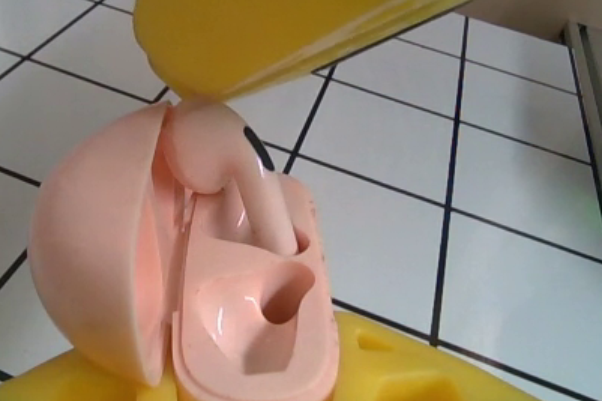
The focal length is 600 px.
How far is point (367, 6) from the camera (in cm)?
6.3
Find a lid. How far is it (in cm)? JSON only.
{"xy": [104, 248], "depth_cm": 6.8}
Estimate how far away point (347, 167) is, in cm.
38.0
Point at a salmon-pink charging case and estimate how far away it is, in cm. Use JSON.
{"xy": [140, 257], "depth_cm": 7.0}
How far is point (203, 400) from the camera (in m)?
0.067
